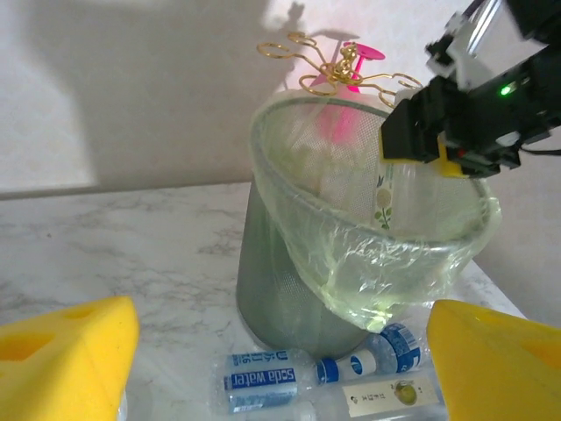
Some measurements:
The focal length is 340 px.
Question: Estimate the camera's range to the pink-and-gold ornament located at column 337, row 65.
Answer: That's 20.0 in.

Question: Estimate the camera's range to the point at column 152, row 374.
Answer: That's 16.6 in.

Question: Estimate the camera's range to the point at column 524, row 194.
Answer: That's 26.8 in.

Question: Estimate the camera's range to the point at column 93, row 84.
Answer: That's 20.2 in.

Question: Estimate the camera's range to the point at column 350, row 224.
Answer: That's 10.5 in.

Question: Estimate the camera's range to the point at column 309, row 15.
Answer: That's 22.5 in.

